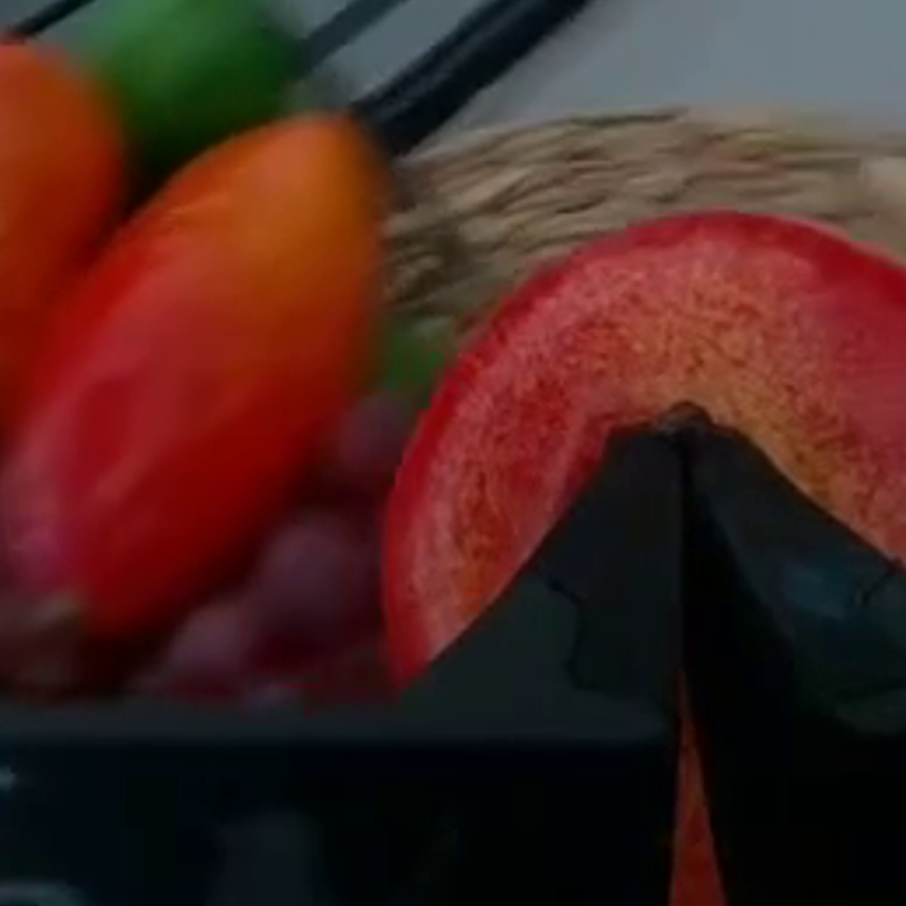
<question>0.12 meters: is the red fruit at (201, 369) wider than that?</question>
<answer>no</answer>
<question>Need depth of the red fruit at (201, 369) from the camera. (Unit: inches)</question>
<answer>About 8.0 inches.</answer>
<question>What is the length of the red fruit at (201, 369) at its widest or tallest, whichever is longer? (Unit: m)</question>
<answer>Probably 0.113 meters.</answer>
